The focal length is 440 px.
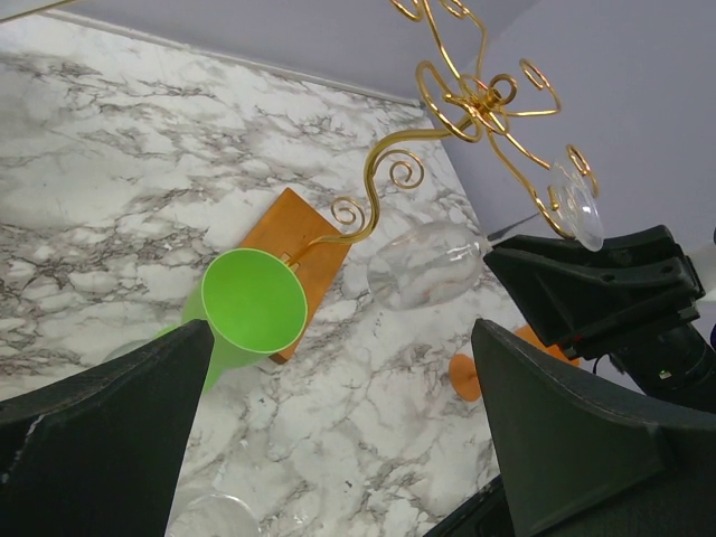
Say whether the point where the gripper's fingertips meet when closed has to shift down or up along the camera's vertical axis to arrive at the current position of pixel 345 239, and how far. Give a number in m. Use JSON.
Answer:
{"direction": "up", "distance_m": 0.055}

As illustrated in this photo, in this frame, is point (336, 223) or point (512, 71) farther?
point (512, 71)

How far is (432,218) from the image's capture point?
0.82 meters

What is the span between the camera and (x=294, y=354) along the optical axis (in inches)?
20.33

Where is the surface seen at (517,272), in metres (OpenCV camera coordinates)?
(0.112, -0.001, 0.314)

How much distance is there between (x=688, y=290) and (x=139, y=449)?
0.982 feet

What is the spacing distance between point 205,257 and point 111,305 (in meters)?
0.11

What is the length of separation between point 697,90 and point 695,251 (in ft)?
1.75

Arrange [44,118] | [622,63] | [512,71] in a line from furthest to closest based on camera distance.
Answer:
[512,71]
[622,63]
[44,118]

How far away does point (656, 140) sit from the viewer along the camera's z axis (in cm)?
71.0

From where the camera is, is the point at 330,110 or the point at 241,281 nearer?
the point at 241,281

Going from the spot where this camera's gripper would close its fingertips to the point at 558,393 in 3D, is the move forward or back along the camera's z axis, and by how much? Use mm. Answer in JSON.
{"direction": "back", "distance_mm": 63}

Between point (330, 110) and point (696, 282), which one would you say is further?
point (330, 110)

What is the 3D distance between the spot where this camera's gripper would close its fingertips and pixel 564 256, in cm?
23.2

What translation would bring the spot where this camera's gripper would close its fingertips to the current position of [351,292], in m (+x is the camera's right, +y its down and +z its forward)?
(-0.007, 0.007, 0.465)

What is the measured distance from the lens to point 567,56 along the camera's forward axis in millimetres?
793

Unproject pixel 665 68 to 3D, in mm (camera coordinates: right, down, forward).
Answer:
(484, -327, 691)

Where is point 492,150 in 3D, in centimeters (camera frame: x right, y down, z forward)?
(27.5, -26.0, 91.9)

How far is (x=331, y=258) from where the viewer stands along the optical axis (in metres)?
0.59

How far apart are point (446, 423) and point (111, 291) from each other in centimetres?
45.8

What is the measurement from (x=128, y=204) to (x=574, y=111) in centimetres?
75.4

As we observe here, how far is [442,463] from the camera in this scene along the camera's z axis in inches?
23.02

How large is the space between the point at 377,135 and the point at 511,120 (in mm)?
286

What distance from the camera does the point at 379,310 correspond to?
633mm

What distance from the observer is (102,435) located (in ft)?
0.28

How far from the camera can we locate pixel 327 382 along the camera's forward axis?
0.53m

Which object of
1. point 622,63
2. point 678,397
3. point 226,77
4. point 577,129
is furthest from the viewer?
point 577,129
